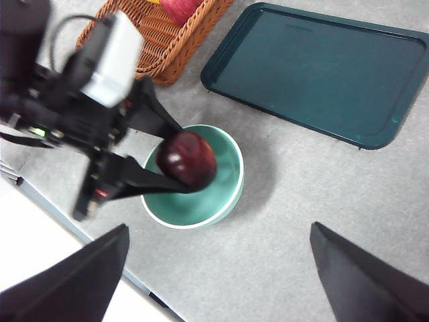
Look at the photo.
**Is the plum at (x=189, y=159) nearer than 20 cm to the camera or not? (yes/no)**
No.

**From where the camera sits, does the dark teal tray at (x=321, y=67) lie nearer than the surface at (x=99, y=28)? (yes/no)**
No.

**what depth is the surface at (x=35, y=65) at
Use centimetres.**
21.5 cm.

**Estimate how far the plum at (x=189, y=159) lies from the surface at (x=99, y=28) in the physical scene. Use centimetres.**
13.0 cm.

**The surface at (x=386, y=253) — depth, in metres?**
0.285 m.

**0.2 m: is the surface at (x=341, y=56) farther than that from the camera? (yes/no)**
Yes.

